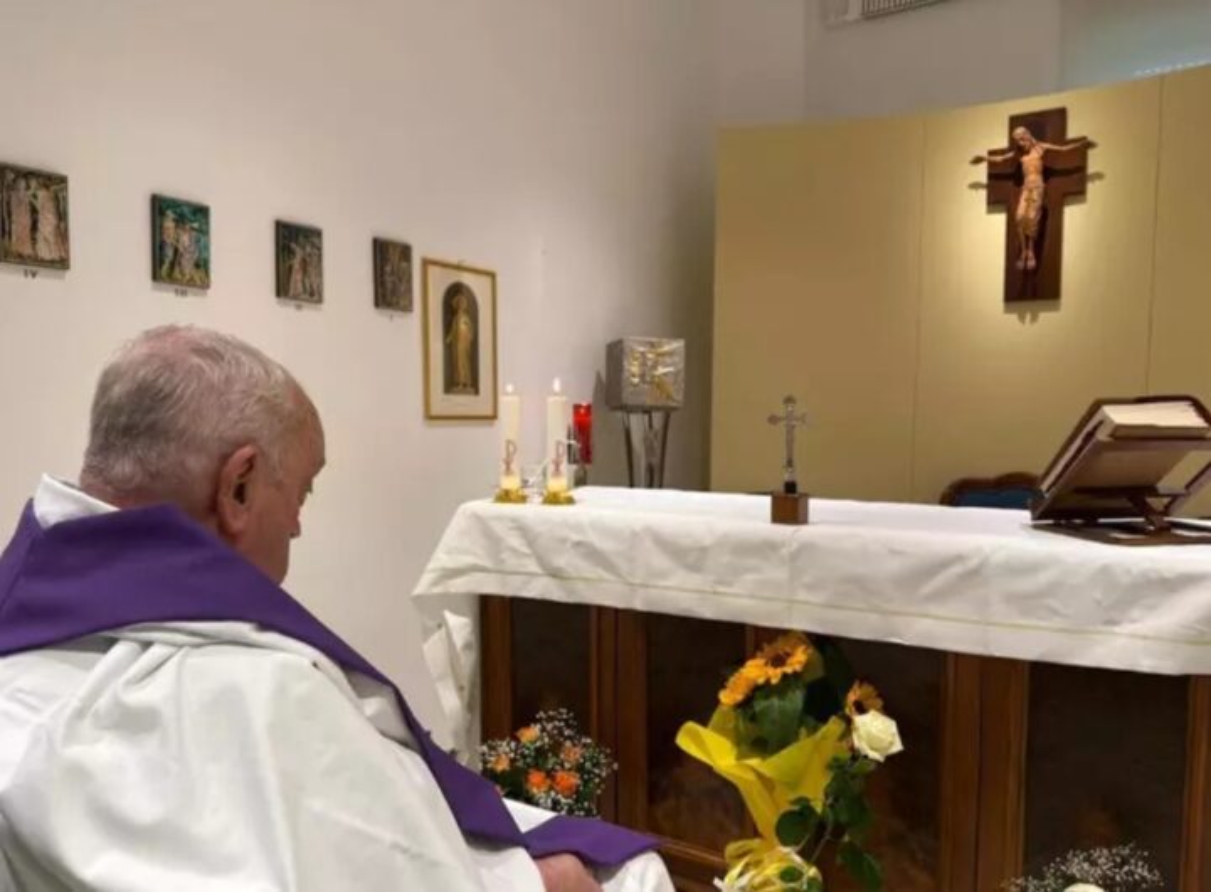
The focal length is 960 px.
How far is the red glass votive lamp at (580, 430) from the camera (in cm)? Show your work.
Opposite edges: (582, 403), (582, 464)
Real span ≈ 23.2 cm
Span in the image = 464 - 403 = 61 px
Depth = focal length * real span / span in the image = 960 * 23.2 / 61 = 365.1 cm
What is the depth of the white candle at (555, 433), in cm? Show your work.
Opposite edges: (557, 377), (557, 504)
Real span ≈ 34.8 cm
Span in the image = 504 - 377 = 127 px
Depth = focal length * real span / span in the image = 960 * 34.8 / 127 = 263.1 cm
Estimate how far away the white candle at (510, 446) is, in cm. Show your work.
Opposite edges: (508, 384), (510, 493)
Real span ≈ 29.7 cm
Span in the image = sqrt((510 - 508)^2 + (493 - 384)^2) = 109 px
Depth = focal length * real span / span in the image = 960 * 29.7 / 109 = 261.6 cm
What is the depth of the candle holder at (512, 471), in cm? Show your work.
Opposite edges: (512, 439), (501, 503)
Real span ≈ 17.2 cm
Span in the image = sqrt((512 - 501)^2 + (503 - 439)^2) = 65 px
Depth = focal length * real span / span in the image = 960 * 17.2 / 65 = 254.0 cm
